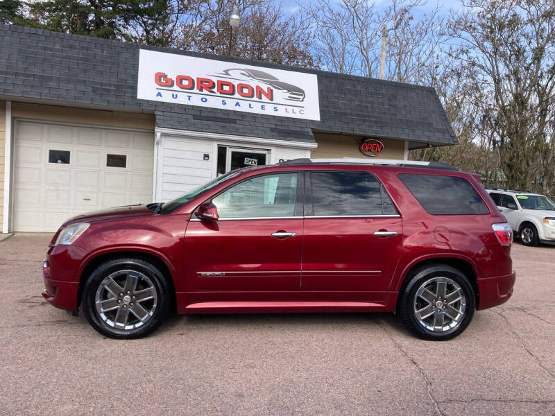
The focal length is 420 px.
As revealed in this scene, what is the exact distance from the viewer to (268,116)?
33.9ft

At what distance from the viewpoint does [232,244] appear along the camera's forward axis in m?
4.06

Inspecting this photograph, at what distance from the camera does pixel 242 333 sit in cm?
430

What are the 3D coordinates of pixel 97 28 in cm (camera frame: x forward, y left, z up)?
(2383, 1014, 1010)

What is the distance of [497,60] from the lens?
20.1 metres

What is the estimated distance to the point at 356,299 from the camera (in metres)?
4.32

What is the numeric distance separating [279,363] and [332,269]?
1050 mm

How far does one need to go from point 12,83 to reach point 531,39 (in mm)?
20717

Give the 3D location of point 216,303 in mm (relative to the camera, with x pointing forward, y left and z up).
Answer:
(4129, 599, -931)

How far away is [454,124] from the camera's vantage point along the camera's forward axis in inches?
936

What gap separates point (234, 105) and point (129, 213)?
6.35 meters

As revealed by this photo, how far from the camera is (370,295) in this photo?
4309 millimetres

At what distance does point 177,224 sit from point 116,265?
2.24 ft

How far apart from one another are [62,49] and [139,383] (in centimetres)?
875

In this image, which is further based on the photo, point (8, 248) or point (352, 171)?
point (8, 248)

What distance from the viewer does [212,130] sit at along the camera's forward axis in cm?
953

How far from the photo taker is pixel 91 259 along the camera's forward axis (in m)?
3.96

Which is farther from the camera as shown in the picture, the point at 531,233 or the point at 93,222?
the point at 531,233

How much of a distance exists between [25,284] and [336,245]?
14.2ft

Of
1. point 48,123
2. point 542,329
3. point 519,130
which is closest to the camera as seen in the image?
point 542,329

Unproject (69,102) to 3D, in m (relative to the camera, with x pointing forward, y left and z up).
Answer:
(8.95, 4.41, 2.24)

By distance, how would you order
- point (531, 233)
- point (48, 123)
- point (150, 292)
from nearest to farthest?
1. point (150, 292)
2. point (48, 123)
3. point (531, 233)

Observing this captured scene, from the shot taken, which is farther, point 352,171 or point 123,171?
point 123,171
